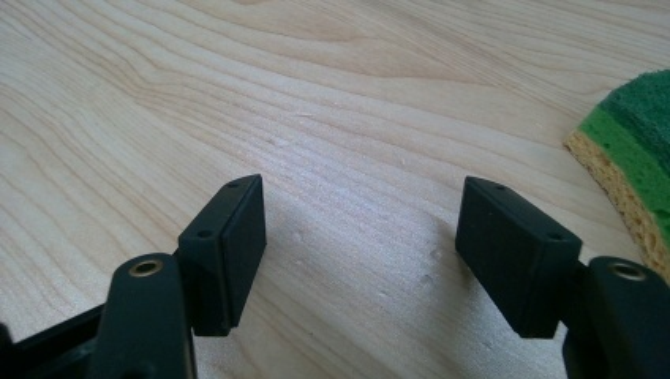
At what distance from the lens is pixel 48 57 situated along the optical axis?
0.146m

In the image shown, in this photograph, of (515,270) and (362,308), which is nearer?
(515,270)

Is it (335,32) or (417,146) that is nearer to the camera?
(417,146)

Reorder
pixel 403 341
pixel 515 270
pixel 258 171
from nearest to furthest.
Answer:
pixel 515 270
pixel 403 341
pixel 258 171

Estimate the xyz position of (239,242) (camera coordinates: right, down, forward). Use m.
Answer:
(-0.020, 0.011, 0.072)

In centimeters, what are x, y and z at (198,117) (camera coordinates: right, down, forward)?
(-5.2, -2.7, 13.0)

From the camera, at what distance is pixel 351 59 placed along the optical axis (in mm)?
146

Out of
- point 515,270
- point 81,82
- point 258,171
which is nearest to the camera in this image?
point 515,270

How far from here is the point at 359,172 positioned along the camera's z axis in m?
0.118

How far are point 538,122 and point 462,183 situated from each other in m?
0.043

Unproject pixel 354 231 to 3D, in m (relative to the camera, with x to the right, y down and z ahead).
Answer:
(0.006, 0.013, 0.108)

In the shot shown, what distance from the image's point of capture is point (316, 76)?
14.1 cm

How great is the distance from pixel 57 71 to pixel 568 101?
0.209 meters

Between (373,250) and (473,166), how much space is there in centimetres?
4.8

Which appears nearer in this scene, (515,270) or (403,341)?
(515,270)

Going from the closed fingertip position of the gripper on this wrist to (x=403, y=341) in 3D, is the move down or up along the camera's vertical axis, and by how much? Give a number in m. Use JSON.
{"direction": "down", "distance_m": 0.035}

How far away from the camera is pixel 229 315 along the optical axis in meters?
0.067

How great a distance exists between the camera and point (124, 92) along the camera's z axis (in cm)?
13.6

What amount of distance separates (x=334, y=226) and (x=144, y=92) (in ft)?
0.312

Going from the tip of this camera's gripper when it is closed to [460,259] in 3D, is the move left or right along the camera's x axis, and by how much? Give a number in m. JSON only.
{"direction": "right", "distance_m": 0.029}

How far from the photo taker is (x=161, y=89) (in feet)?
0.450

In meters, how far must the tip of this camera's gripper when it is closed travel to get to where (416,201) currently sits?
0.018

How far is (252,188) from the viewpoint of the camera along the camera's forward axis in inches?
3.30

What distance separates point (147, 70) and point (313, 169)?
0.086m

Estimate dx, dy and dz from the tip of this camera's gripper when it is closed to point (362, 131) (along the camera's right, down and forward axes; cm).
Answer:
(0.2, -2.8, 1.5)

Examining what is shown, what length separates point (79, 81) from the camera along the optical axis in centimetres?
13.9

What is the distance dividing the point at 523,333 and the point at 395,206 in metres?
0.052
